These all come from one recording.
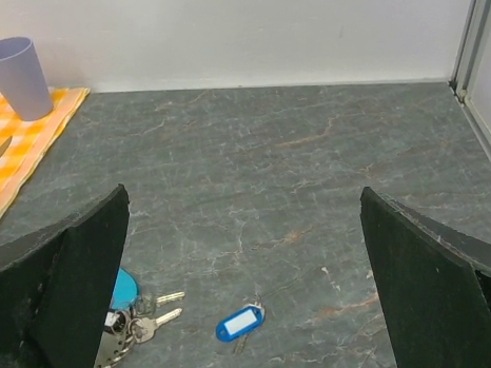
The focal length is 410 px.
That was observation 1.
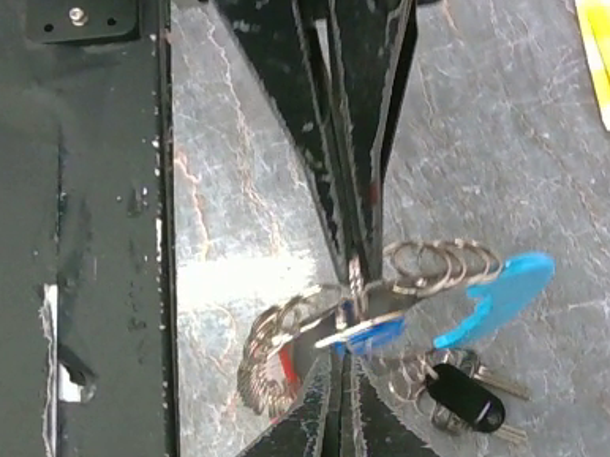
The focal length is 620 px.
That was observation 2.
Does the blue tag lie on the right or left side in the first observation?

left

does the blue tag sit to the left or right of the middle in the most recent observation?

right

